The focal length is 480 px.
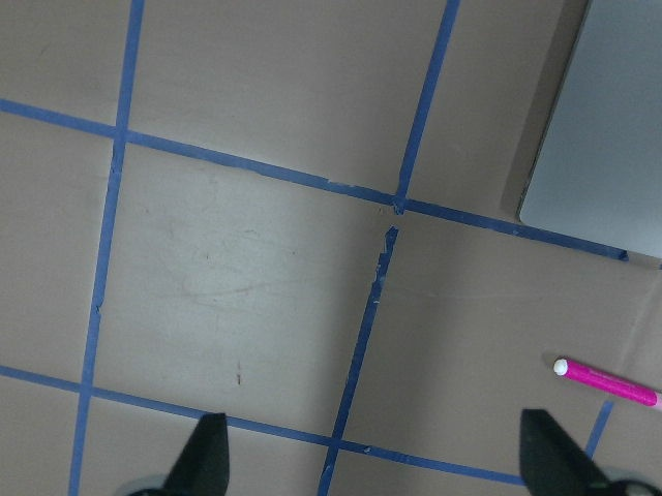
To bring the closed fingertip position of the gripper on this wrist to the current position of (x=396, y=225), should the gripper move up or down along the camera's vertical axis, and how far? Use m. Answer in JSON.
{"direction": "up", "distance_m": 0.078}

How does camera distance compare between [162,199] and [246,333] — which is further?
[246,333]

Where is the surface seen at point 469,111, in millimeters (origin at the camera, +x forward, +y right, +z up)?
(394, 111, 114)

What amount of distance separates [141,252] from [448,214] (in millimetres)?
271

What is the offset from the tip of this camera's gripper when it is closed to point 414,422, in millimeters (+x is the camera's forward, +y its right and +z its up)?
(299, 65, -107)

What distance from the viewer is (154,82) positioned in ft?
1.282

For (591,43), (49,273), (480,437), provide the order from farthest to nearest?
(480,437), (49,273), (591,43)

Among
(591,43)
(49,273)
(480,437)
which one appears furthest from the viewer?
(480,437)

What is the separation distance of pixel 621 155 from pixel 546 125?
6.6cm

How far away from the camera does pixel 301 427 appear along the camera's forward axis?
0.461 metres

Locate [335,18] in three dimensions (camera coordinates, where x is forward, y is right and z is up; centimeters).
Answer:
(37.8, 0.2, 18.3)

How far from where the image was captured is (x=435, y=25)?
1.243 feet

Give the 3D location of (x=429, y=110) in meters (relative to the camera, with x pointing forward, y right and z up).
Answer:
(0.394, 0.079, 0.115)

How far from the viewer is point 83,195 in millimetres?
412

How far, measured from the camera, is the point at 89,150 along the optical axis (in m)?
0.403

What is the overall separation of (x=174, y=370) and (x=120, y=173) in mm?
186

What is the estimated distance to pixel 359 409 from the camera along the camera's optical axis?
1.496 feet

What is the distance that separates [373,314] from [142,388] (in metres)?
0.230

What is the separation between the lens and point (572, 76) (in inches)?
15.02

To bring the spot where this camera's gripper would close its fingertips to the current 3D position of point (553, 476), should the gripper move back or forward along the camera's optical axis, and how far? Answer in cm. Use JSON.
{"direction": "back", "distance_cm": 3.7}

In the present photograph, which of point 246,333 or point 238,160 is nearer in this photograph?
point 238,160

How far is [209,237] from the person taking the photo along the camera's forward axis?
42.0 cm

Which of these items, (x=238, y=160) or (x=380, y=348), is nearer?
(x=238, y=160)

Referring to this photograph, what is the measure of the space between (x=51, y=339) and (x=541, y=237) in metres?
0.452

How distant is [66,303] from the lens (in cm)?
43.5

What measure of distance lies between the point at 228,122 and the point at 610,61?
310 mm

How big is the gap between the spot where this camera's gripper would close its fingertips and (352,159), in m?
0.277
